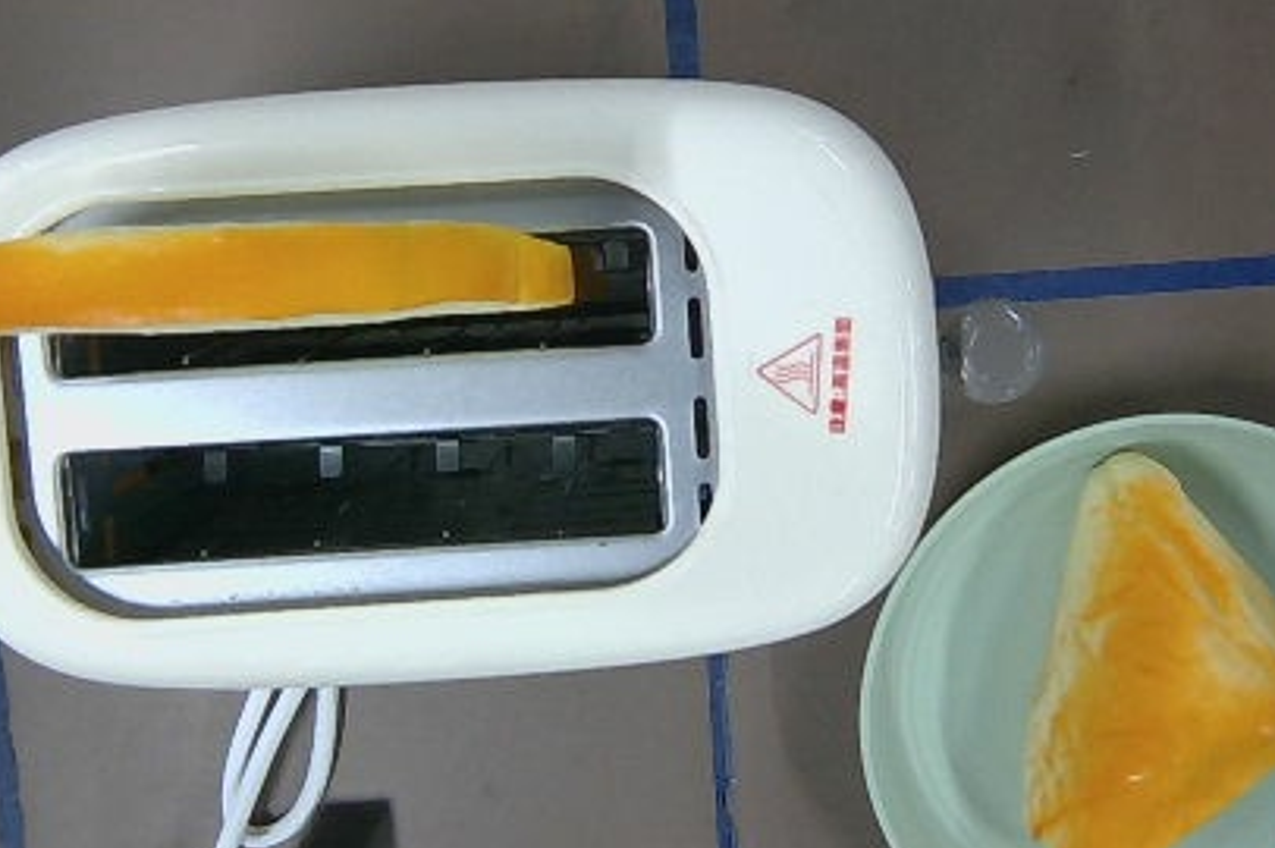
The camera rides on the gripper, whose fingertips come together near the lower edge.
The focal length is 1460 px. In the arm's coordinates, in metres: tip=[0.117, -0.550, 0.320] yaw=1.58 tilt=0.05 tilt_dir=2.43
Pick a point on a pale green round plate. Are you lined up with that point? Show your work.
Pale green round plate: pixel (962, 632)
Spot straight below the gripper: (757, 508)
Error right in the picture ≈ 0.075 m
Error up in the picture ≈ -0.082 m
Picture right, in the arm's axes = (cos(yaw), sin(yaw)) = (cos(1.58), sin(1.58)) = (-0.009, 1.000)
Picture up, in the arm's axes = (-sin(yaw), cos(yaw)) = (-1.000, -0.009)
Move = error right × picture right + error up × picture up = 0.075 × (-0.009, 1.000) + (-0.082) × (-1.000, -0.009) = (0.081, 0.076) m
Goal = tip + move = (0.117, -0.550) + (0.081, 0.076) = (0.198, -0.474) m
Length of the move = √(0.081² + 0.076²) = 0.111 m
Lined up (within 0.02 m)? 0.111 ≥ 0.02, so no
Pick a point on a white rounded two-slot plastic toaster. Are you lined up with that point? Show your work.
White rounded two-slot plastic toaster: pixel (670, 466)
Spot straight below the gripper: (757, 508)
Error right in the picture ≈ -0.019 m
Error up in the picture ≈ 0.009 m
Picture right, in the arm's axes = (cos(yaw), sin(yaw)) = (cos(1.58), sin(1.58)) = (-0.009, 1.000)
Picture up, in the arm's axes = (-sin(yaw), cos(yaw)) = (-1.000, -0.009)
Move = error right × picture right + error up × picture up = -0.019 × (-0.009, 1.000) + 0.009 × (-1.000, -0.009) = (-0.009, -0.019) m
Goal = tip + move = (0.117, -0.550) + (-0.009, -0.019) = (0.108, -0.569) m
Length of the move = √((-0.009)² + (-0.019)²) = 0.021 m
Lined up (within 0.02 m)? 0.021 ≥ 0.02, so no
